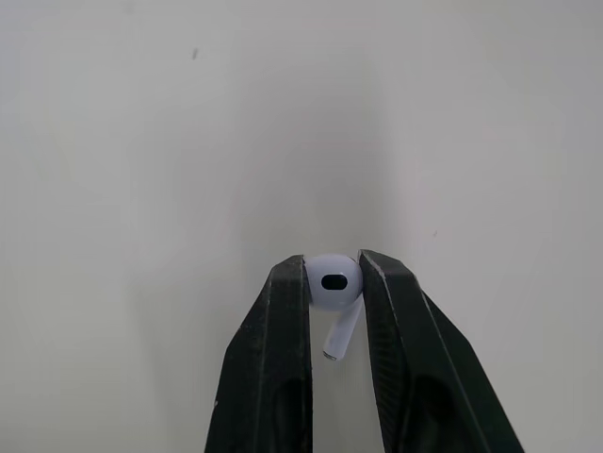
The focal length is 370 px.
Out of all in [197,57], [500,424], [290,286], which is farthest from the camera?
[197,57]

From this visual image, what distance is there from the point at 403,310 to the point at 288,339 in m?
0.022

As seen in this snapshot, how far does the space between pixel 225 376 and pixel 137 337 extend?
7.2 cm

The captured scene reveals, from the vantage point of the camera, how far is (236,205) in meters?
0.123

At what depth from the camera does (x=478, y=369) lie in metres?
0.062

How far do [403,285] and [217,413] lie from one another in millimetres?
43

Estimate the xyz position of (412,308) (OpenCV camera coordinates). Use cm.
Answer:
(2.1, 1.5, 7.0)

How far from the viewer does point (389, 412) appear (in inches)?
2.70

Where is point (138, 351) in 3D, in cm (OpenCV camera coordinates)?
(-5.5, 4.1, 12.1)

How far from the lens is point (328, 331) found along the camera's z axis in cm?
11.9

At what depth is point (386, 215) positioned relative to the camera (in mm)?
136

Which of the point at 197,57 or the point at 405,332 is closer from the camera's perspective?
the point at 405,332

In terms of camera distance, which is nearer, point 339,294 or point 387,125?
point 339,294

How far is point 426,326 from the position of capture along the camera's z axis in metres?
0.067

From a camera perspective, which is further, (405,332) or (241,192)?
(241,192)

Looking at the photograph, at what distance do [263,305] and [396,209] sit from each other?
0.258 ft

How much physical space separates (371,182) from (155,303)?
0.085m

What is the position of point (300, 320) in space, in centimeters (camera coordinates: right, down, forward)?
(-0.1, 1.7, 6.9)

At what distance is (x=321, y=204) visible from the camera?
130mm

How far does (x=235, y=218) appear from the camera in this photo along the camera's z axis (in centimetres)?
12.3

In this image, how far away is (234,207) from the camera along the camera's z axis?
12.3 centimetres

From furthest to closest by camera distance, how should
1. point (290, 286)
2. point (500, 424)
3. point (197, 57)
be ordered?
point (197, 57) > point (290, 286) > point (500, 424)
